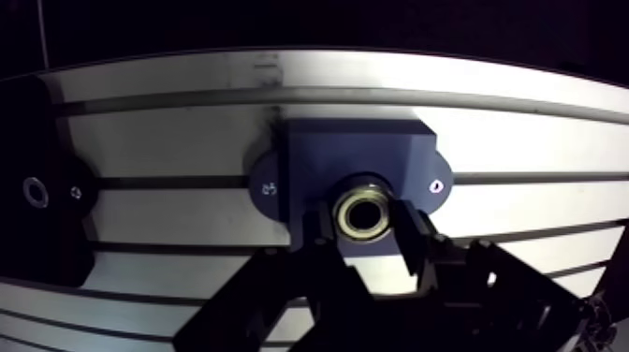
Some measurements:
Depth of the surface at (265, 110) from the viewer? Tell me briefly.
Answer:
I'd say 18.6 centimetres.
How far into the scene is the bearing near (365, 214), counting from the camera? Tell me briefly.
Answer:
Somewhere near 17.8 centimetres.
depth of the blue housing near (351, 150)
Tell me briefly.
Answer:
It's about 17.1 centimetres away.
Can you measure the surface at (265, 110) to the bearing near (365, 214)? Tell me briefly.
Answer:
roughly 7.5 centimetres
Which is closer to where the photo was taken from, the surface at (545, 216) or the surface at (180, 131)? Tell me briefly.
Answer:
The surface at (180, 131), by the look of it.
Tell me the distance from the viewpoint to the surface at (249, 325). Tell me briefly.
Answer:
About 10.3 centimetres from the camera.
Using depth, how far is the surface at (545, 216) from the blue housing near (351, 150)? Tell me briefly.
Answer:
About 17.7 centimetres apart.
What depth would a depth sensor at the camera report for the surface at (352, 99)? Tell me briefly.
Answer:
19.0 centimetres.
